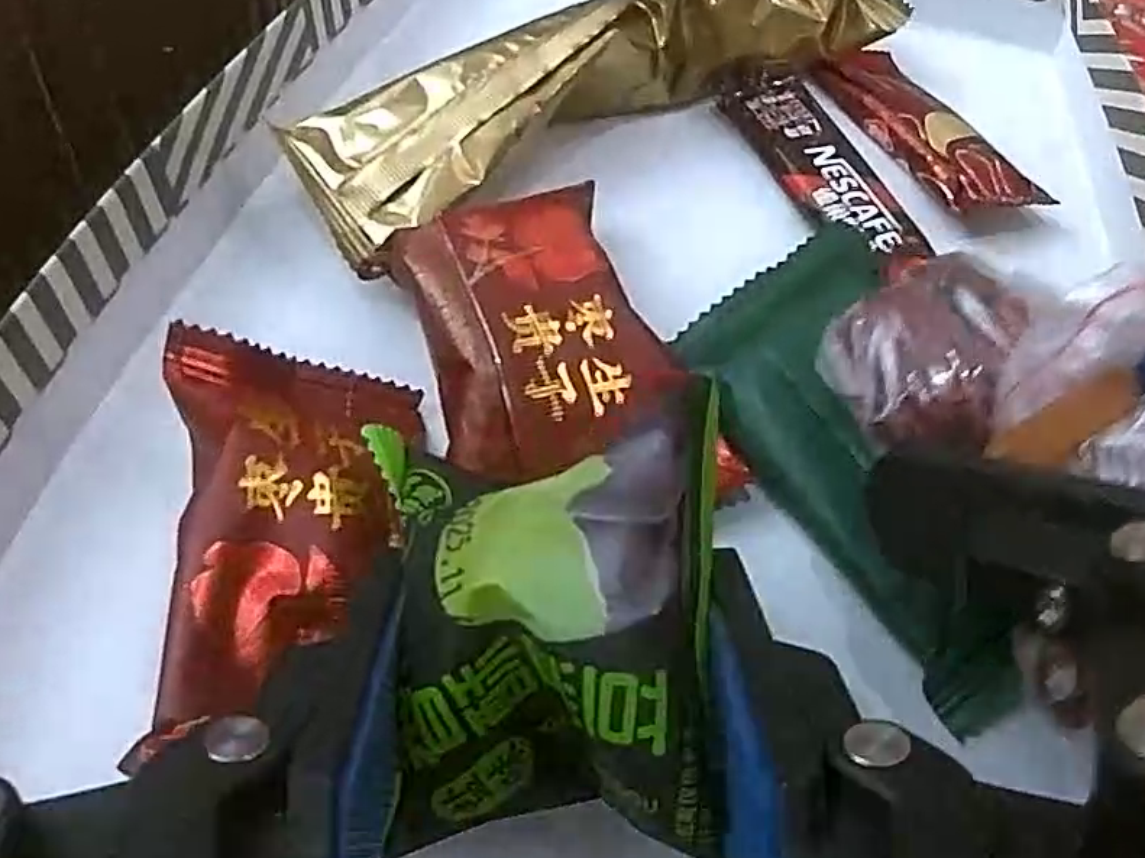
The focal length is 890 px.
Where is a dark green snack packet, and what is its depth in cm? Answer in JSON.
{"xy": [552, 635], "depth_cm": 8.9}
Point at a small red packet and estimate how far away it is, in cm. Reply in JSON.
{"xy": [285, 518], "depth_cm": 12.1}
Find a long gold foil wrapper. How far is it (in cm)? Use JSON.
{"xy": [398, 152], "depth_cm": 19.2}
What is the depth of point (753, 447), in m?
0.15
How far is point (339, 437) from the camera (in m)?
0.14
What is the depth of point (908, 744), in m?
0.07
